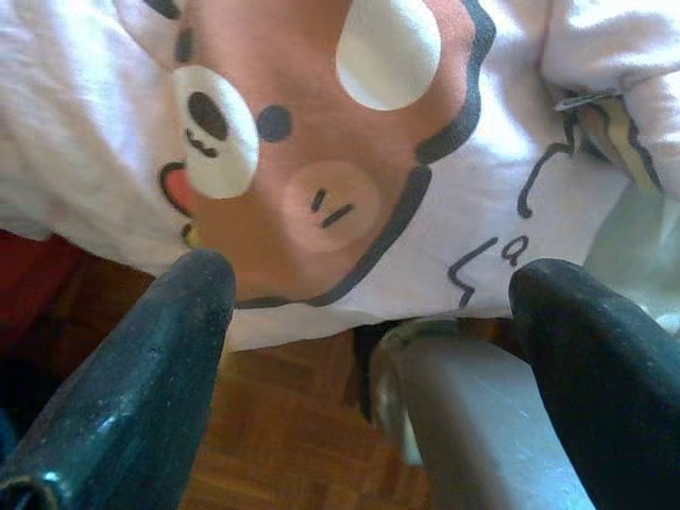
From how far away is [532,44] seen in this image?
152mm

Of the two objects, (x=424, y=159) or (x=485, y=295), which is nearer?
(x=424, y=159)

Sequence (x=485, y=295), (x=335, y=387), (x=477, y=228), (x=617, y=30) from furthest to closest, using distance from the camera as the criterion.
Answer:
(x=335, y=387)
(x=485, y=295)
(x=477, y=228)
(x=617, y=30)

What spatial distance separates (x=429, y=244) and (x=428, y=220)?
0.014 meters

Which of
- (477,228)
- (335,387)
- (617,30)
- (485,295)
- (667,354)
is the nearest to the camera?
(667,354)

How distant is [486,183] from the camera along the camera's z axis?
17.5 centimetres

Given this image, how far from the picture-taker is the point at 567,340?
3.06 inches

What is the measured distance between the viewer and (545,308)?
86 mm

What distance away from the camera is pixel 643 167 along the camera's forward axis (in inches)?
5.94

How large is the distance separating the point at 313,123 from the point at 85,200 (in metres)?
0.145

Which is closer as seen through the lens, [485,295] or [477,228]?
[477,228]

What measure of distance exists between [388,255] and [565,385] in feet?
0.406

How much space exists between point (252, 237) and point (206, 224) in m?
0.025

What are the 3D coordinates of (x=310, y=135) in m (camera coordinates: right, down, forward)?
(-0.012, -0.048, 0.171)

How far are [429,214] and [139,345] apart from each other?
5.46 inches

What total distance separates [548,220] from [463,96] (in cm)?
7.5

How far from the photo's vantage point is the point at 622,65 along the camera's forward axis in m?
0.146

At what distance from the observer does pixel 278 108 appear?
6.73 inches

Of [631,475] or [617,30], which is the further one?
[617,30]

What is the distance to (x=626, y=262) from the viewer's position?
236mm

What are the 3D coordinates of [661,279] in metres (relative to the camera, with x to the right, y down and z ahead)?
(0.183, 0.014, 0.239)

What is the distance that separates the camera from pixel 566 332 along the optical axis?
0.078m

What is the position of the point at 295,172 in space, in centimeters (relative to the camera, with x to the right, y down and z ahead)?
(-1.9, -3.5, 17.9)
